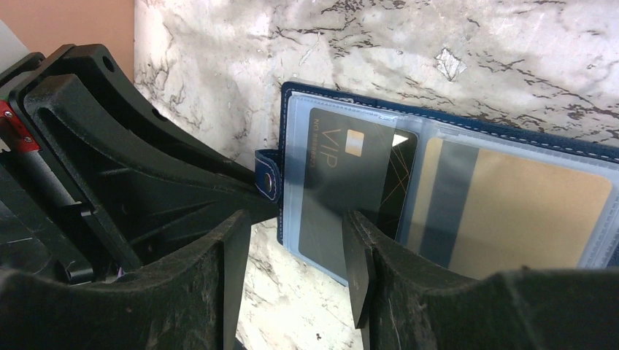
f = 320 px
(1) I'd like the distance from the camera to the gold card at <525, 197>.
A. 4.2 inches
B. 0.9 inches
C. 9.1 inches
D. 2.0 inches
Solution: A
(2) For pixel <56, 242> and pixel <518, 237>, how much farther from the camera is the first?
Solution: 0.8 inches
(3) From this vantage point, how far off is pixel <102, 152>?
A. 12.7 inches
B. 7.9 inches
C. 4.9 inches
D. 3.1 inches
Solution: C
